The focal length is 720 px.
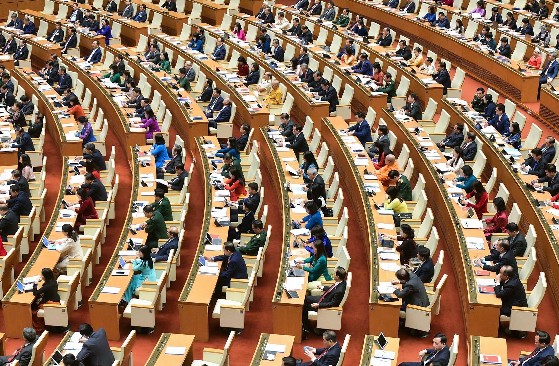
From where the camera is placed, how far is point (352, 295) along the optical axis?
35.3 ft

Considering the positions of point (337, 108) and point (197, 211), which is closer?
point (197, 211)

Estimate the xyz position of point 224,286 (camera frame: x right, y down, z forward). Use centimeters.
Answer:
(-78, 148, 1026)

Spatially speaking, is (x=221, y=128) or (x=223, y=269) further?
(x=221, y=128)

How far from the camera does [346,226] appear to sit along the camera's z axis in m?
11.0

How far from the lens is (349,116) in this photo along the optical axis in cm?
1647

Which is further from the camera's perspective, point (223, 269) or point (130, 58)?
point (130, 58)

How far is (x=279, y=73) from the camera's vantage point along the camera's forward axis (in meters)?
17.8

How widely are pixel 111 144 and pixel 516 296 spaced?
10.3m

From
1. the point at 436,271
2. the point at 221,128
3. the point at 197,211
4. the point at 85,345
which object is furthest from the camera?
the point at 221,128

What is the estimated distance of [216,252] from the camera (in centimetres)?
1064

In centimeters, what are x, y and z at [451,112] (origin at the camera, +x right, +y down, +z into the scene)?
(359, -147, 1515)

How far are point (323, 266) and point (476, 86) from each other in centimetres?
978

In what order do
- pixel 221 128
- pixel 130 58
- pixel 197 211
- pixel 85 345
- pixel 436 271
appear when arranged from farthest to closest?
pixel 130 58 → pixel 221 128 → pixel 197 211 → pixel 436 271 → pixel 85 345

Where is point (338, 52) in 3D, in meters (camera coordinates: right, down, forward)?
(1.61, -3.55, 19.68)

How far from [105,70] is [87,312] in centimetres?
1035

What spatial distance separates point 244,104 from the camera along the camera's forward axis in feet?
52.4

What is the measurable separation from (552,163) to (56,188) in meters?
9.44

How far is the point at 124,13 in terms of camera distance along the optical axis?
24166 mm

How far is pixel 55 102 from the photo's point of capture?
1673cm

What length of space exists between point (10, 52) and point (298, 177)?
42.1 ft

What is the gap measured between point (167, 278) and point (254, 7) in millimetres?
15769

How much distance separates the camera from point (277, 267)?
1148cm
